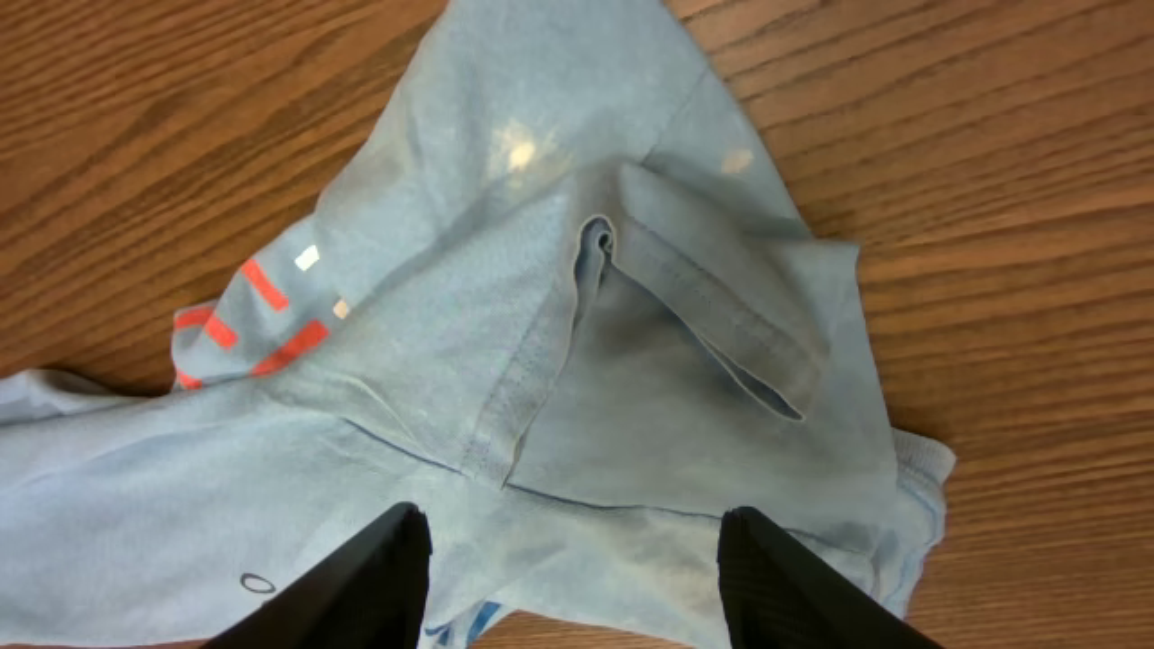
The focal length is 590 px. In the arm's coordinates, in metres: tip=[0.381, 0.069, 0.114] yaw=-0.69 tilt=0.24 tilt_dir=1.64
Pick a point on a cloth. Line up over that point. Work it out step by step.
Cloth: pixel (538, 345)
Where the gripper would land: (625, 349)
Error right in the picture ≈ -0.028 m
Error up in the picture ≈ 0.002 m
Picture right, in the arm's axes = (cos(yaw), sin(yaw)) = (cos(-0.69), sin(-0.69)) = (0.771, -0.637)
Picture up, in the arm's axes = (-sin(yaw), cos(yaw)) = (0.637, 0.771)
Move = error right × picture right + error up × picture up = -0.028 × (0.771, -0.637) + 0.002 × (0.637, 0.771) = (-0.020, 0.019) m
New position = tip + move = (0.381, 0.069) + (-0.020, 0.019) = (0.361, 0.088) m
Length of the move = √((-0.020)² + 0.019²) = 0.028 m
Already lined up (within 0.02 m)? 0.028 ≥ 0.02, so no
